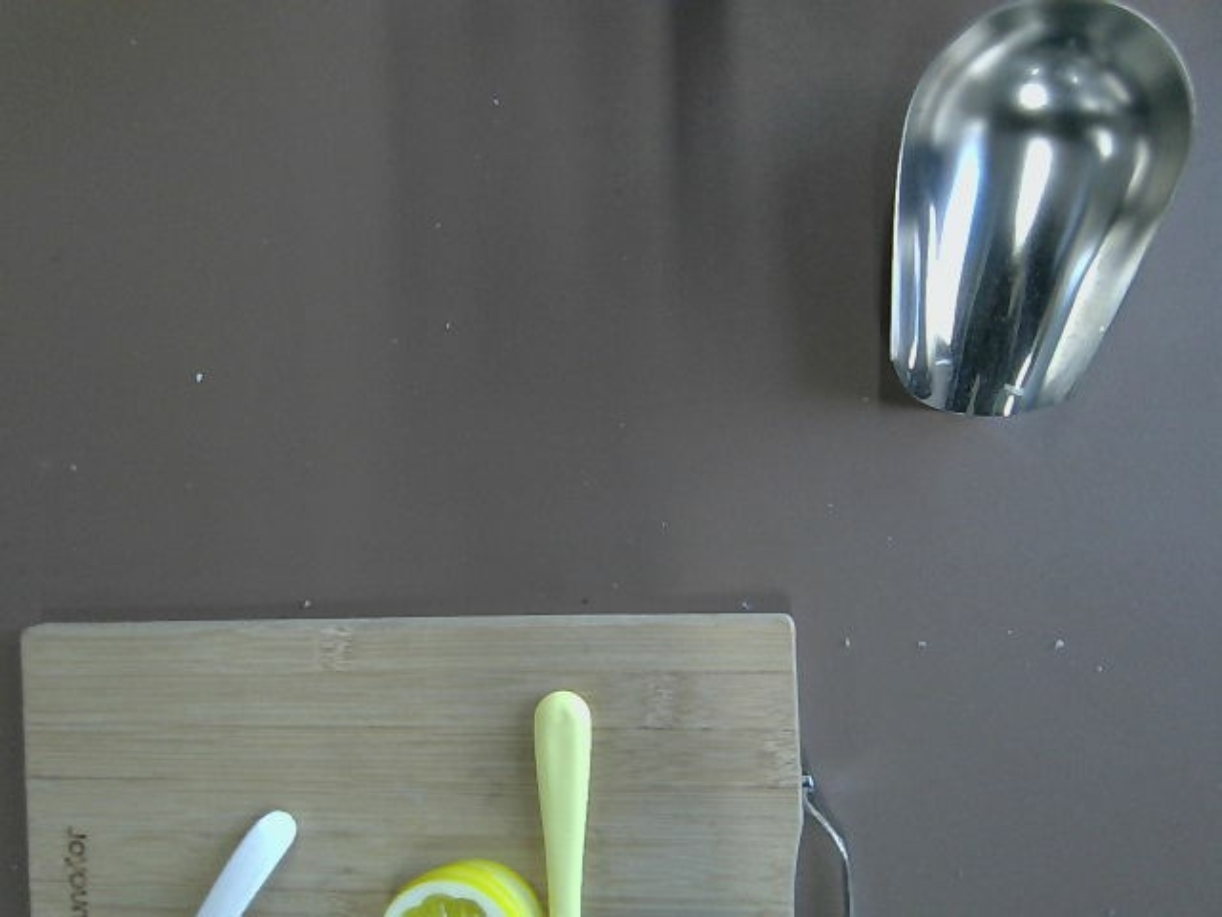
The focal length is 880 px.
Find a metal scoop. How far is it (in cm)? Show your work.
Pixel: (1051, 123)
Opposite edges: (899, 185), (1155, 227)
Apparent size = sqrt((1155 - 899)^2 + (227 - 185)^2) = 259 px
Actual size: about 9.0 cm
Distance from the camera = focal length * actual size / apparent size = 880 * 9.0 / 259 = 30.6 cm
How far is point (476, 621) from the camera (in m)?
0.362
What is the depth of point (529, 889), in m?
0.350
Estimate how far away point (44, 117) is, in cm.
39.8
